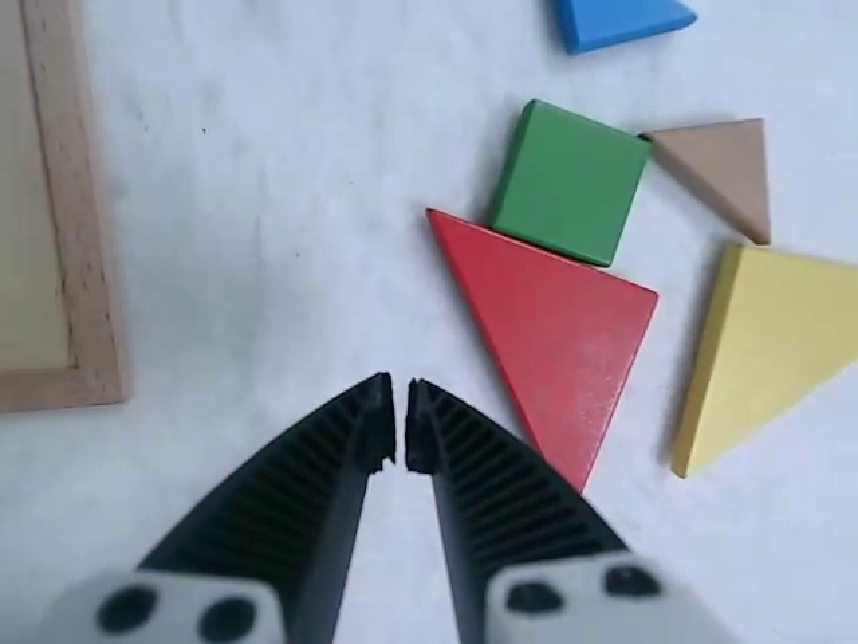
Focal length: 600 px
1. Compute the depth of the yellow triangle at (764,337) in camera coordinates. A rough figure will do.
Roughly 17 centimetres from the viewpoint.
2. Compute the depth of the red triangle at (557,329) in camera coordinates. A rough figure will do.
Roughly 16 centimetres from the viewpoint.
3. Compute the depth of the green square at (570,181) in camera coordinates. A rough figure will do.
Roughly 16 centimetres from the viewpoint.
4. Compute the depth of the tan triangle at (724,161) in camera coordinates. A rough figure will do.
Roughly 17 centimetres from the viewpoint.
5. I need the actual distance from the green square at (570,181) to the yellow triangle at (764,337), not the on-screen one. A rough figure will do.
About 7 centimetres apart.
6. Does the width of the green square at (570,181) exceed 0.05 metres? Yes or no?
no
